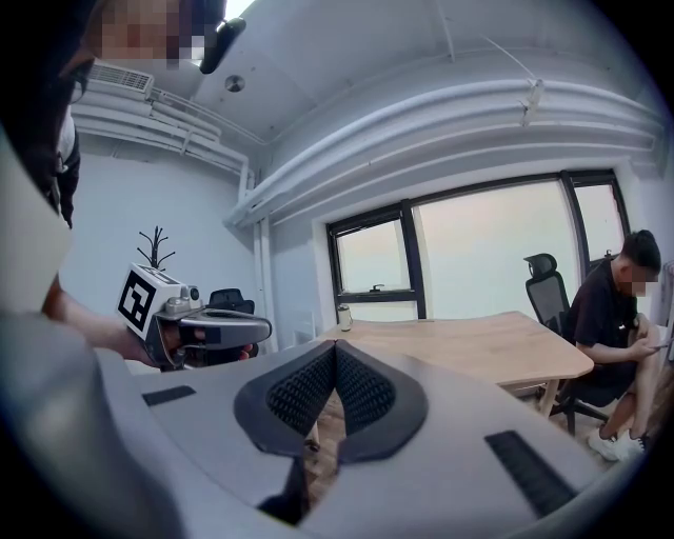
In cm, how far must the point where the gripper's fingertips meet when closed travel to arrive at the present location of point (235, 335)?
11.2

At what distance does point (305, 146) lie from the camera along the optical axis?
1.521m

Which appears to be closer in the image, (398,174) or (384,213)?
(398,174)

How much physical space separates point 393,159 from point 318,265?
1.194 m

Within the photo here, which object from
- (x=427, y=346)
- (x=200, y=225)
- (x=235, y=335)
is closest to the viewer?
(x=235, y=335)

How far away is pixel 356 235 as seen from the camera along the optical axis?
1723mm

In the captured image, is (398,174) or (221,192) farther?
(221,192)

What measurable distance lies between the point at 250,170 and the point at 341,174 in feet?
4.470

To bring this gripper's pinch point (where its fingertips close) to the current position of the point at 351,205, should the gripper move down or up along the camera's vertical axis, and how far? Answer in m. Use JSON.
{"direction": "up", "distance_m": 0.601}

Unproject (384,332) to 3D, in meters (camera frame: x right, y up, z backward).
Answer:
(0.307, -0.450, -1.002)

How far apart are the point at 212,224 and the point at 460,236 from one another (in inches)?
103.31

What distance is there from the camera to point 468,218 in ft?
3.774

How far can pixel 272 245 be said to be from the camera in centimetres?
196.4

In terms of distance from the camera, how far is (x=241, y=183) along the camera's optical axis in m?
1.573

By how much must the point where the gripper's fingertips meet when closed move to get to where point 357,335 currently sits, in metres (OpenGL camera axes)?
(0.131, -0.417, -0.907)

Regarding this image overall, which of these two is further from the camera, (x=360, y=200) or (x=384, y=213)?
(x=384, y=213)

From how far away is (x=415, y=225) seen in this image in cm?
137.0

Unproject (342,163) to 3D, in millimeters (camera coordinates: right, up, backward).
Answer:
(29, 776, -1099)

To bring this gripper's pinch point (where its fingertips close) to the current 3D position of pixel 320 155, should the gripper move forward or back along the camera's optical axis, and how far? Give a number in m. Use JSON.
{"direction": "forward", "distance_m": 0.874}

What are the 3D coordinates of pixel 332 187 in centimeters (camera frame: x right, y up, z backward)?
(-6.5, 74.4, -144.3)

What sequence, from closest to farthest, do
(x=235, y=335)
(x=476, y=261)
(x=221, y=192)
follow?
(x=235, y=335)
(x=476, y=261)
(x=221, y=192)

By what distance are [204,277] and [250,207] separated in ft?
3.033

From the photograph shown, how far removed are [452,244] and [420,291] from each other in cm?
50.3

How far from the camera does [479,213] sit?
3.580ft

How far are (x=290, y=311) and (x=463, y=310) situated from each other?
1.790 meters

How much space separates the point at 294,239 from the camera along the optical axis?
5.819ft

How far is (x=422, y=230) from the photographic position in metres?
1.370
